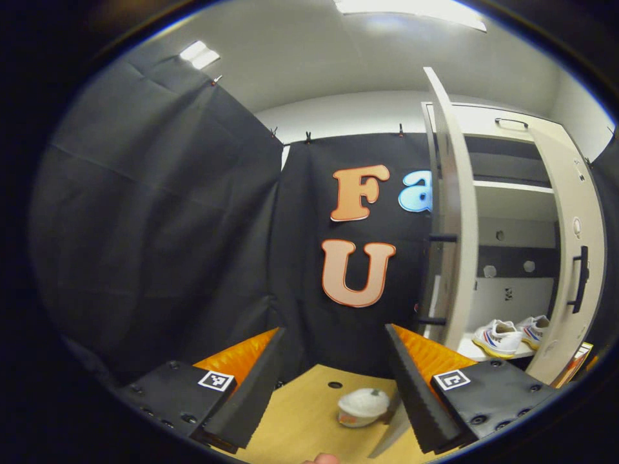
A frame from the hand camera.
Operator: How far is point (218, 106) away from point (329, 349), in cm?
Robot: 133.1 cm.
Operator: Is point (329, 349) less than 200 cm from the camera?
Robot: Yes.
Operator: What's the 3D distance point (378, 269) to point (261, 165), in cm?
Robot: 76.3 cm.
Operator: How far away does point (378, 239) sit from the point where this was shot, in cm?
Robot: 82.0 cm.
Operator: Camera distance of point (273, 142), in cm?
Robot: 104.7 cm.
